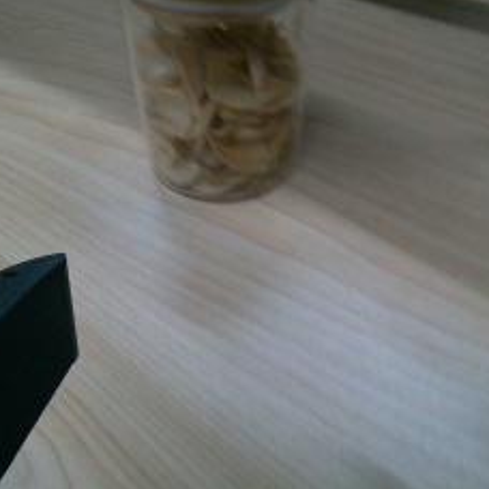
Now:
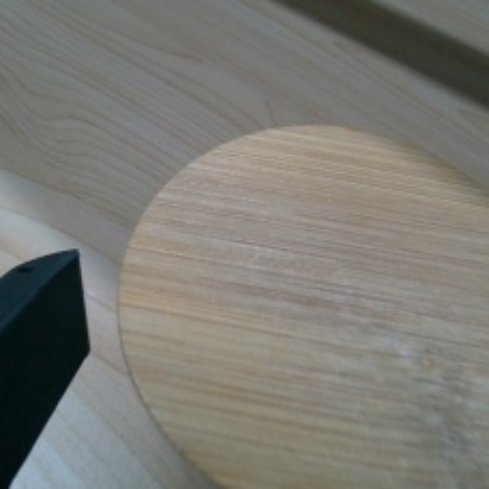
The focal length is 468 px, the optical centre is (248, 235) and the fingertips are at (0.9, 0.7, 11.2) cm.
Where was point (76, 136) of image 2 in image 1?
[52, 36]
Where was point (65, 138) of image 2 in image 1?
[44, 38]
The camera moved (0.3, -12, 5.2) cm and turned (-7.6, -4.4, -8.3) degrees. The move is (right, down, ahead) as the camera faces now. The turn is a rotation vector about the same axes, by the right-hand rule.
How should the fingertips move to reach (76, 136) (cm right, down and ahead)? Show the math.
Same point in image 1: (52, 36)
Lens distortion: small
Without the rotation = (52, 36) rotated by (7.6, 4.4, 8.3) degrees = (117, -61)
Shift in y = -61 − 136 = -197 px
Pixels from centre = -61 − 235 = -296 px
Depth = (focal length × move down − pixels from centre × move ahead) / shift = (468 × (-12) − (-296) × 5.2) / (-197) = (-5616 − (-1539.2)) / (-197) = -4076.8 / (-197) = 20.7 cm
Right of the camera = (x − centre x) × depth / focal length = (76 − 248) × 20.7 / 468 = -7.6 cm
Down from the camera = (y − centre y) × depth / focal length = (136 − 235) × 20.7 / 468 = -4.4 cm
From the fingertips = (right, down, depth) − fingertips = (-7.6, -4.4, 20.7) − (0.9, 0.7, 11.2) = (-8.5, -5.1, 9.5) cm
Would closing now pinch that exact spot? no
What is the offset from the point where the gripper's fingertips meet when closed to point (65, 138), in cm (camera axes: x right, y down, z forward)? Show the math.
Same point in image 1: (44, 38)
Lens distortion: small
Without the rotation = (44, 38) rotated by (7.6, 4.4, 8.3) degrees = (109, -60)
Shift in y = -60 − 138 = -198 px
Pixels from centre = -60 − 235 = -295 px
Depth = (focal length × move down − pixels from centre × move ahead) / shift = (468 × (-12) − (-295) × 5.2) / (-198) = (-5616 − (-1534)) / (-198) = -4082 / (-198) = 20.6 cm
Right of the camera = (x − centre x) × depth / focal length = (65 − 248) × 20.6 / 468 = -8.1 cm
Down from the camera = (y − centre y) × depth / focal length = (138 − 235) × 20.6 / 468 = -4.3 cm
From the fingertips = (right, down, depth) − fingertips = (-8.1, -4.3, 20.6) − (0.9, 0.7, 11.2) = (-9.0, -5.0, 9.4) cm
Would closing now pinch that exact spot? no
